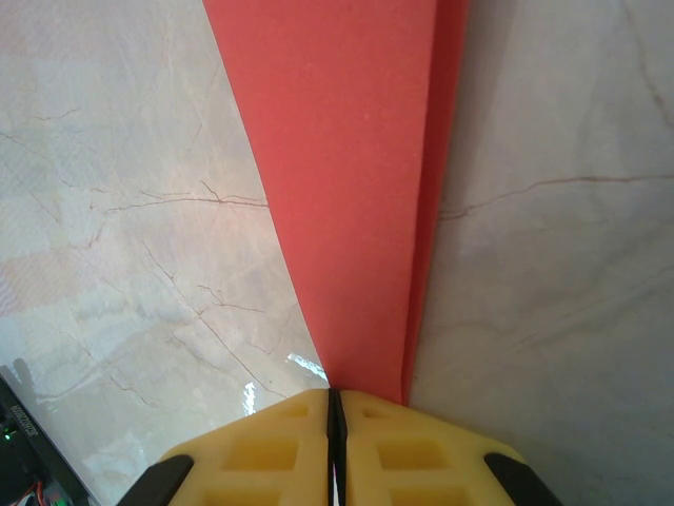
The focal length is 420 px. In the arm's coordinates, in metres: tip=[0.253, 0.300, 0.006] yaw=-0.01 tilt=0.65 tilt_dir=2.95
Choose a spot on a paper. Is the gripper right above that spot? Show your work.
Paper: pixel (344, 84)
Going straight down, the gripper lands at: (342, 407)
Error right in the image ~ 0.004 m
Error up in the image ~ 0.067 m
Image right, in the arm's axes = (cos(yaw), sin(yaw)) = (cos(-0.01), sin(-0.01)) = (1.000, -0.010)
Image up, in the arm's axes = (-sin(yaw), cos(yaw)) = (0.010, 1.000)
Move = error right * image right + error up * image up = 0.004 * (1.000, -0.010) + 0.067 * (0.010, 1.000) = (0.005, 0.067) m
Goal = tip + move = (0.253, 0.300) + (0.005, 0.067) = (0.258, 0.367) m
Distance to move = sqrt(0.005**2 + 0.067**2) = 0.067 m
Lined up (within 0.02 m)? 0.067 >= 0.02, so no
